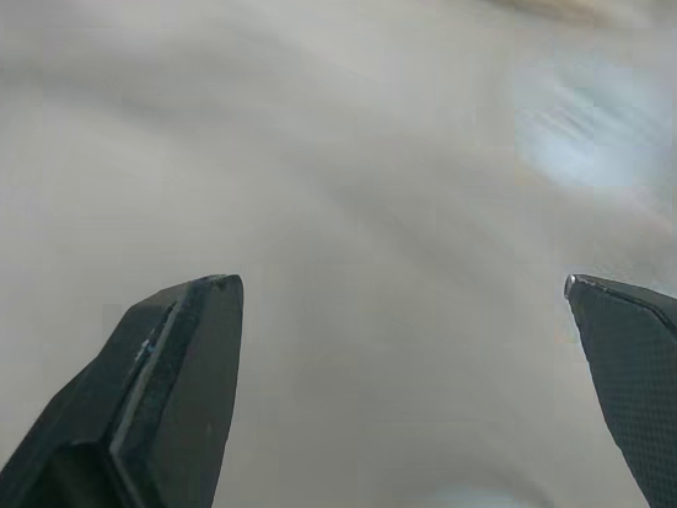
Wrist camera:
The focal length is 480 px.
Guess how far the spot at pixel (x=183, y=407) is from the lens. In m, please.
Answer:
0.066 m.
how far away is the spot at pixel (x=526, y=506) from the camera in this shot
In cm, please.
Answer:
12.3 cm.
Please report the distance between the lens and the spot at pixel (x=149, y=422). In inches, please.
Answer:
2.3 in.
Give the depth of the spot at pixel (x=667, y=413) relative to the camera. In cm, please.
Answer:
6.7 cm.
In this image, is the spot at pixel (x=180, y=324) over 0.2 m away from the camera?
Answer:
No.
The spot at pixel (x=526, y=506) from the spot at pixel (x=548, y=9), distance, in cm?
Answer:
33.9 cm.
